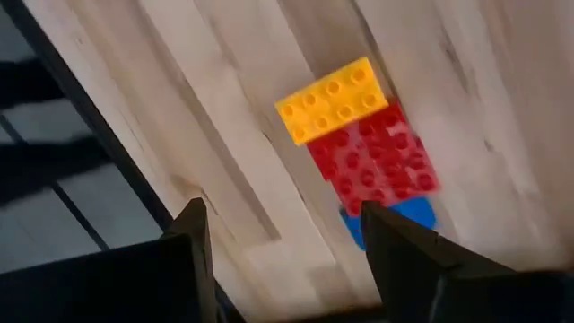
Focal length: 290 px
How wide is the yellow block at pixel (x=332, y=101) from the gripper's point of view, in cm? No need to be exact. Something like 3 cm.
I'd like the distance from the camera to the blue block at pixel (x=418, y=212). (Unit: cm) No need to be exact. The depth is 20 cm.
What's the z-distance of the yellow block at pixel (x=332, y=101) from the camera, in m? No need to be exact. It's roughly 0.18 m from the lens.
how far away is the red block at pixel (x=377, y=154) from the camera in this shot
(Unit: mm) The red block at pixel (x=377, y=154) sits about 187 mm away.
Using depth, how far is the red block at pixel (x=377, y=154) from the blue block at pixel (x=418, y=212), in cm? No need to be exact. About 5 cm.
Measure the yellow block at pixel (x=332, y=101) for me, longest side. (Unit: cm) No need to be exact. 6 cm end to end.
